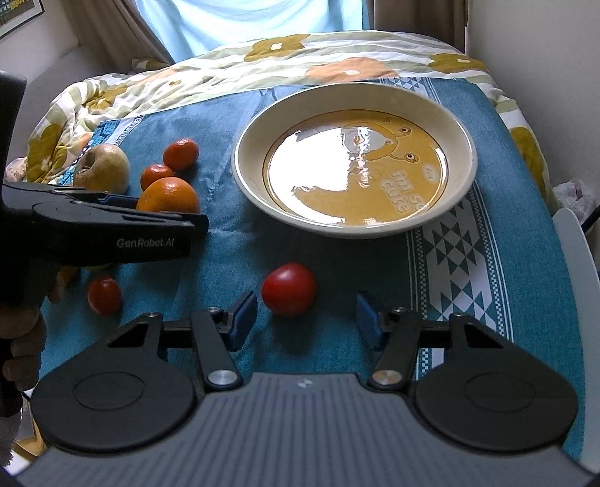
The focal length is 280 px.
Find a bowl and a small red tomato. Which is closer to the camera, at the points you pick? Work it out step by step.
Bowl: pixel (401, 147), depth ≈ 23.8 cm
Small red tomato: pixel (288, 291), depth ≈ 15.6 cm
Comparison: 15.6 < 23.8
Closer: small red tomato
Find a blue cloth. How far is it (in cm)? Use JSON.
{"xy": [490, 259], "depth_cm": 16.5}
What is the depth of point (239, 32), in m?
1.285
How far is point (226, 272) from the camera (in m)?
0.193
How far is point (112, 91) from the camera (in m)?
1.039
